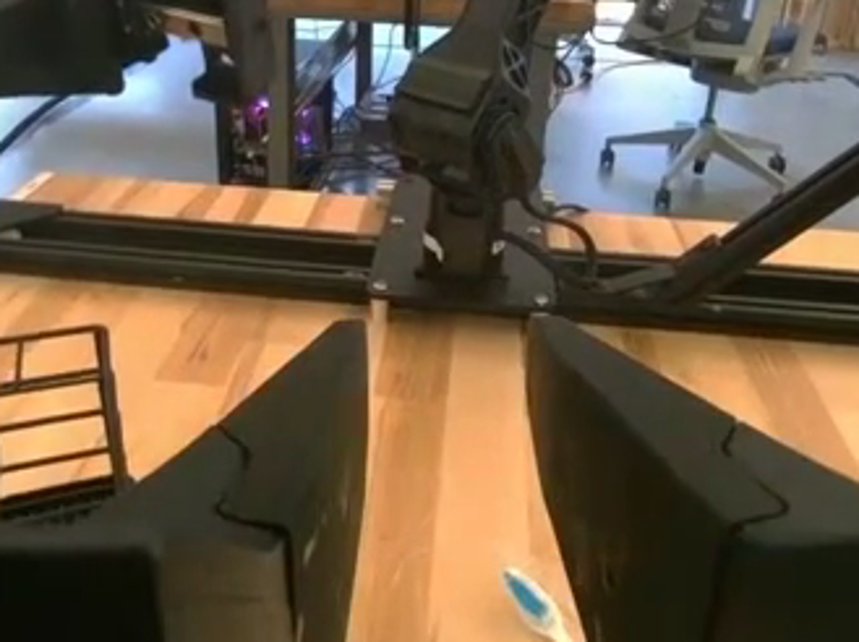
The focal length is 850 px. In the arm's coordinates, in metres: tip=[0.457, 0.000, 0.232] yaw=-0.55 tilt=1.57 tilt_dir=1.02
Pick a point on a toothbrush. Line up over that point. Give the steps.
Toothbrush: at (539, 611)
Where the gripper would land: below the image
Offset right in the image ~ 0.062 m
Offset up in the image ~ 0.173 m
Image right, in the arm's axes = (cos(yaw), sin(yaw)) = (cos(-0.55), sin(-0.55)) = (0.853, -0.523)
Image up, in the arm's axes = (-sin(yaw), cos(yaw)) = (0.523, 0.853)
Move = offset right * image right + offset up * image up = 0.062 * (0.853, -0.523) + 0.173 * (0.523, 0.853) = (0.143, 0.115) m
New position = tip + move = (0.457, 0.000) + (0.143, 0.115) = (0.600, 0.115) m
Distance to move = sqrt(0.143**2 + 0.115**2) = 0.184 m
Lined up to begin with (within 0.02 m)? 0.184 >= 0.02, so no
